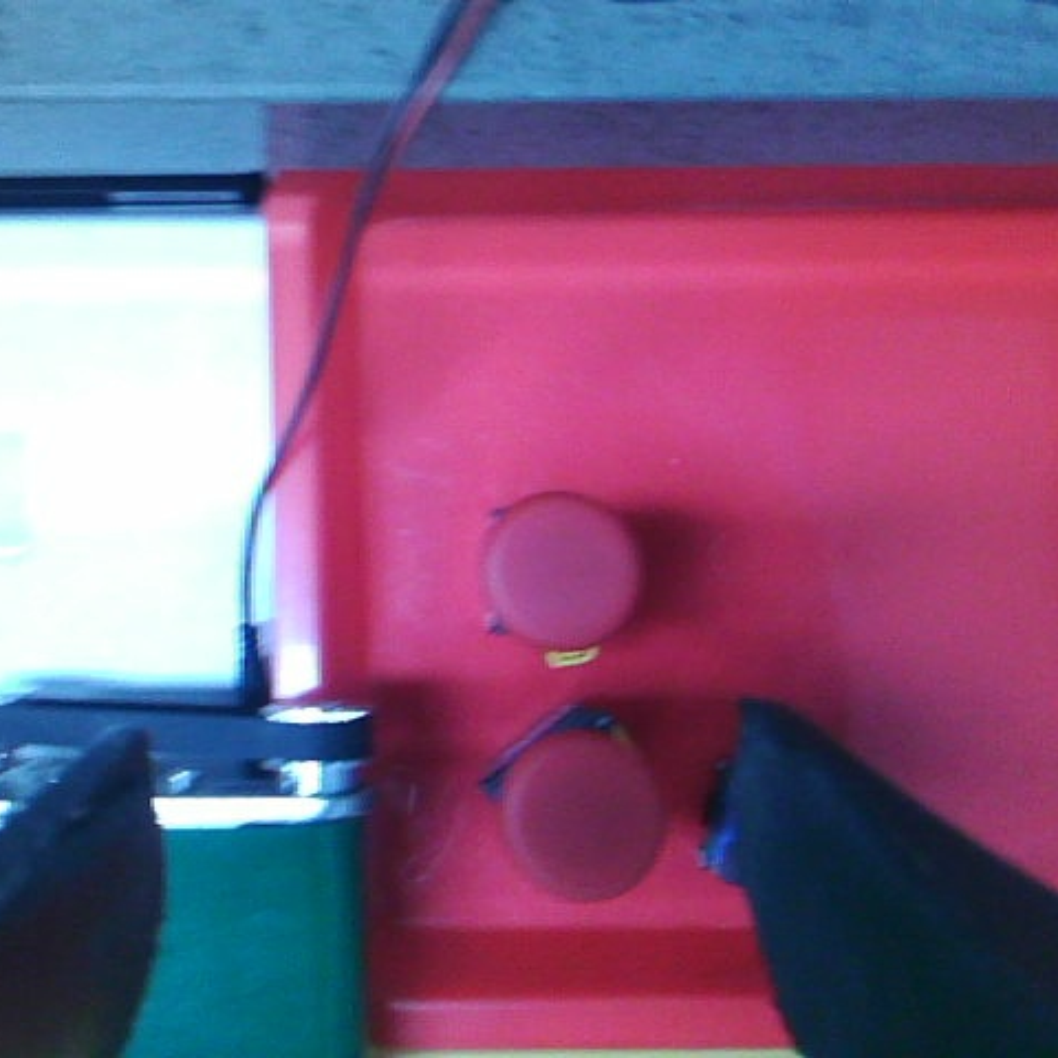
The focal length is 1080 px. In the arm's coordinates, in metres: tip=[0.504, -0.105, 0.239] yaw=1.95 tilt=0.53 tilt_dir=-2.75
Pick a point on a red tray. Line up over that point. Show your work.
Red tray: pixel (851, 391)
Going straight down, the gripper lands at: (464, 731)
Error right in the image: about 0.119 m
Error up in the image: about 0.098 m
Image right, in the arm's axes = (cos(yaw), sin(yaw)) = (cos(1.95), sin(1.95)) = (-0.370, 0.929)
Image up, in the arm's axes = (-sin(yaw), cos(yaw)) = (-0.929, -0.370)
Move = error right * image right + error up * image up = 0.119 * (-0.370, 0.929) + 0.098 * (-0.929, -0.370) = (-0.135, 0.074) m
New position = tip + move = (0.504, -0.105) + (-0.135, 0.074) = (0.369, -0.031) m
Distance to move = sqrt((-0.135)^2 + 0.074^2) = 0.154 m
Lined up before the move (within 0.02 m)? 0.154 >= 0.02, so no
